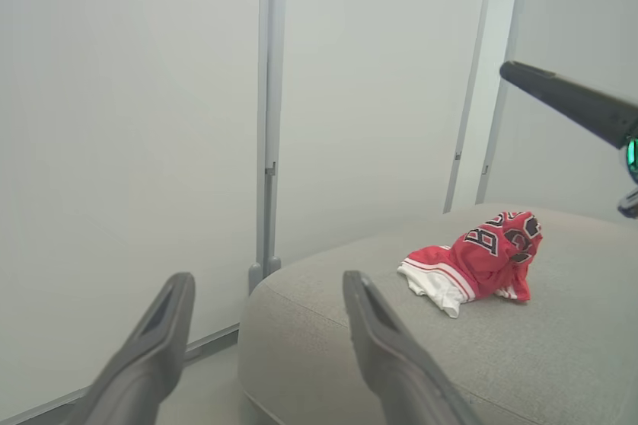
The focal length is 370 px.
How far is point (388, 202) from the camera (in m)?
1.286
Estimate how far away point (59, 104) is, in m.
0.558
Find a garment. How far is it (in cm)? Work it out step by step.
Position in the image: (476, 262)
Endpoints: (424, 296), (539, 245)
Size in the image = sqrt((539 - 424)**2 + (296 - 245)**2) = 126 px
Actual size ~ 17.0 cm
Depth = focal length * actual size / size in the image = 370 * 17.0 / 126 = 49.9 cm
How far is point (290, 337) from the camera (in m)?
0.552
